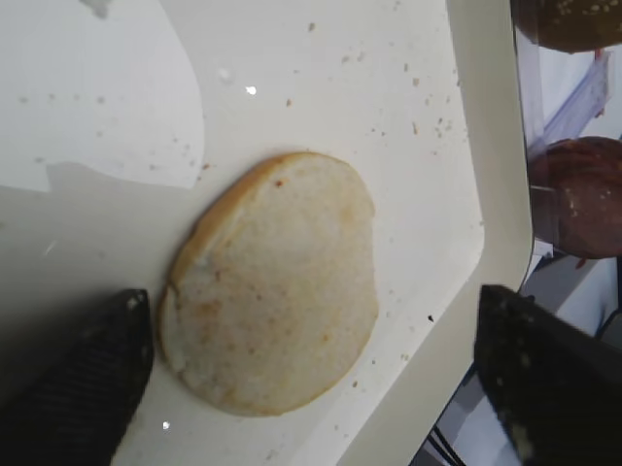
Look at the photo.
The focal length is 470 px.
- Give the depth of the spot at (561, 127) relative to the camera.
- 32.1cm.
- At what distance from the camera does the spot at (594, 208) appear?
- 24.6cm.
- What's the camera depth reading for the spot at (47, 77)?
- 10.4cm.
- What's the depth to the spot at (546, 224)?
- 26.7cm.
